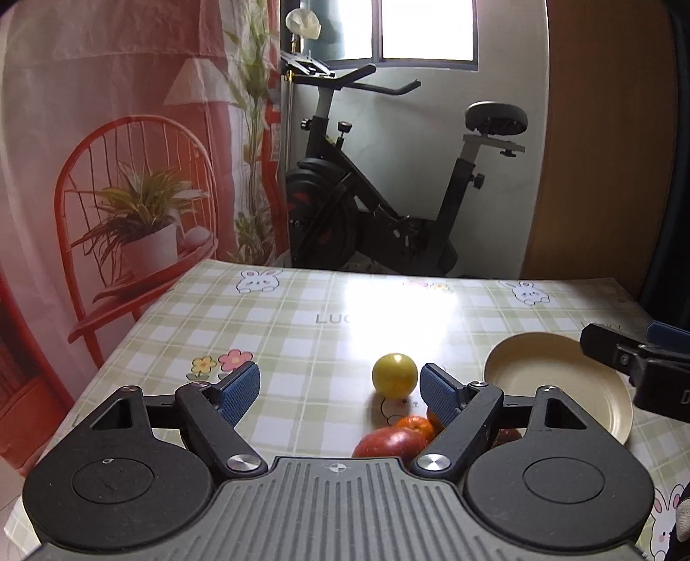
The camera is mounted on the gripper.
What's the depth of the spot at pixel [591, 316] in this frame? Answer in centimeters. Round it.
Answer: 41
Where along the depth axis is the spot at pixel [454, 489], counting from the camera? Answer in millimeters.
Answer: 48
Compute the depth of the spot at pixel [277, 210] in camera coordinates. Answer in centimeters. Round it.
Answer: 118
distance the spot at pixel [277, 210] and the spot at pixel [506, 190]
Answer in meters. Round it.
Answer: 0.94
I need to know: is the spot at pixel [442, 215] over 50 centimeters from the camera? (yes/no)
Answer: yes
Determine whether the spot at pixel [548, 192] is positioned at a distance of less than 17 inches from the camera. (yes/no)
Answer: no
